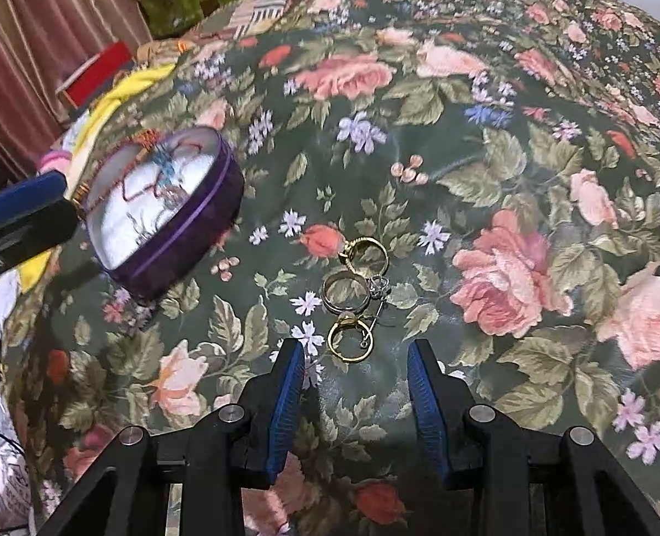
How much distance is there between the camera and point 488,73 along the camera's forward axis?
7.12 inches

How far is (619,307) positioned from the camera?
101 mm

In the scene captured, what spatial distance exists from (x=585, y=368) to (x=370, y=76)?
198 mm

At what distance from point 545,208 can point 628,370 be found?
85 mm

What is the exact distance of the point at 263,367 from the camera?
0.461ft

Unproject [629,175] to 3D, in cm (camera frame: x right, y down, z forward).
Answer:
(16.9, -5.4, 13.2)

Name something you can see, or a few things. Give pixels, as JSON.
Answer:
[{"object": "loose rings", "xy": [355, 288]}]

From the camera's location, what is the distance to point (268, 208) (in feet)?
0.612

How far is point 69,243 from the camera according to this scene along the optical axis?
0.201 metres

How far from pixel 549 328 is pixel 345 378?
0.088 m

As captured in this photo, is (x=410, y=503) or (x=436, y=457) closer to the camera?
(x=436, y=457)

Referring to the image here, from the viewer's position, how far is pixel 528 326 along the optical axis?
0.123m

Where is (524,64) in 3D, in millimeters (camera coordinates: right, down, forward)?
(186, -200, 247)

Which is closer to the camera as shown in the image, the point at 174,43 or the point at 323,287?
the point at 323,287

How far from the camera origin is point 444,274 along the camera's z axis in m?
0.149

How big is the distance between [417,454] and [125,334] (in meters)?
0.160

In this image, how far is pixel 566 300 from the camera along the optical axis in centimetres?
11.9
